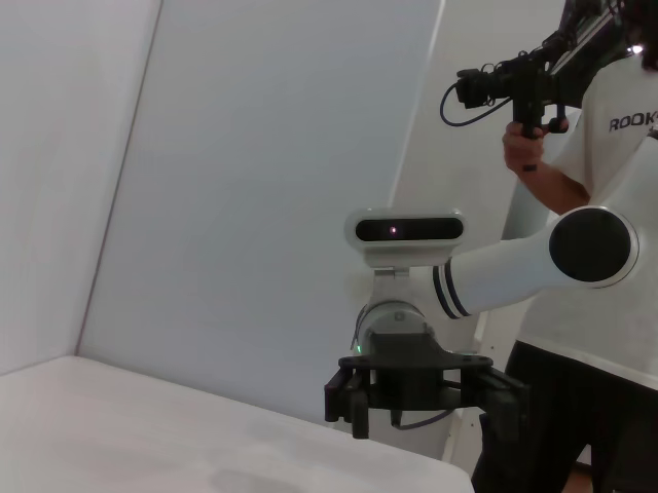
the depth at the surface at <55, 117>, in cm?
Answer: Roughly 71.1 centimeters
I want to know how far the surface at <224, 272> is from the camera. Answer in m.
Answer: Roughly 0.897 meters
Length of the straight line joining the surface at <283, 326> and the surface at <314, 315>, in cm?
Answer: Roughly 4.7 centimeters
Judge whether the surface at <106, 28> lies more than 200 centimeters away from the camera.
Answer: Nope
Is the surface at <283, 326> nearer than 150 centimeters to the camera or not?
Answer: Yep
